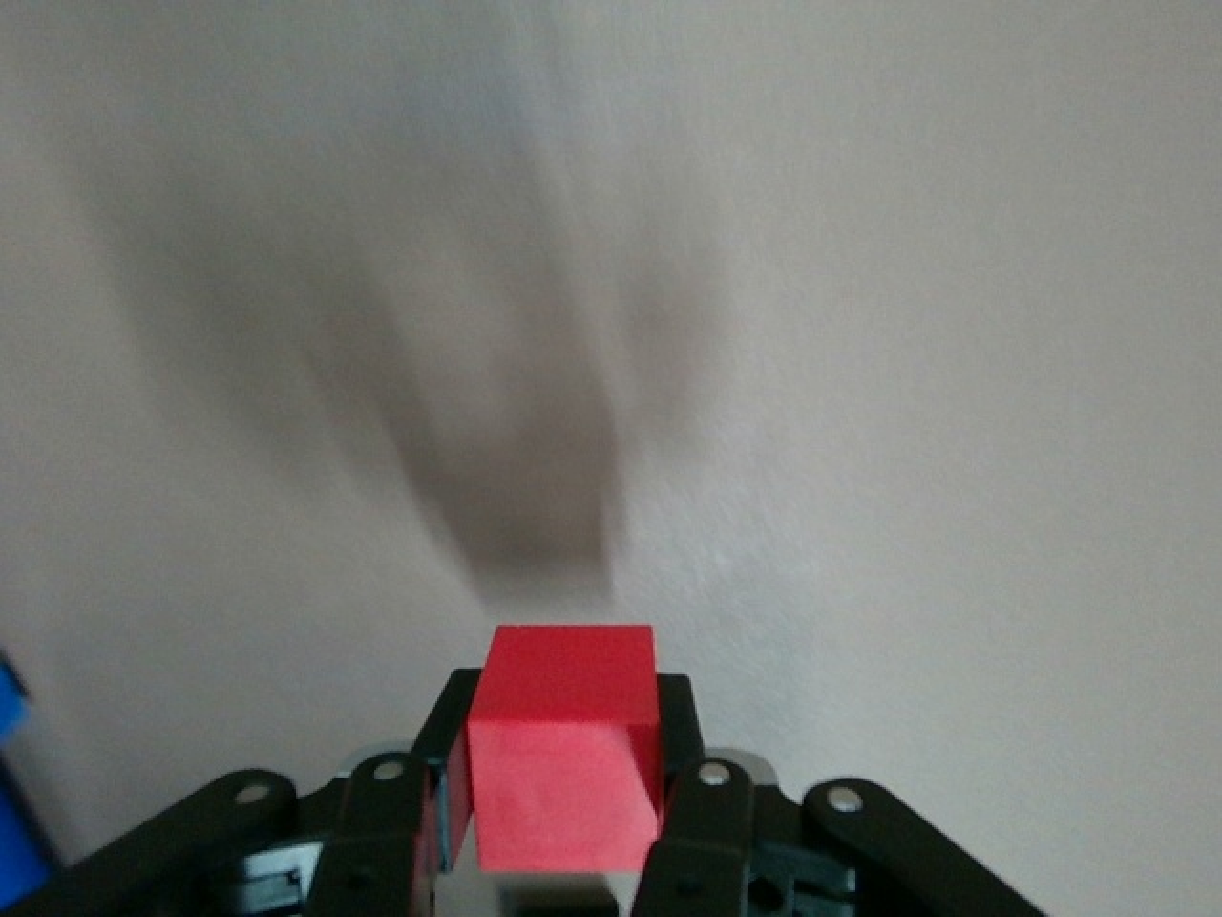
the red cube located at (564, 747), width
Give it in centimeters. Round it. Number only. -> 3
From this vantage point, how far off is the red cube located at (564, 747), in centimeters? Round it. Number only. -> 13
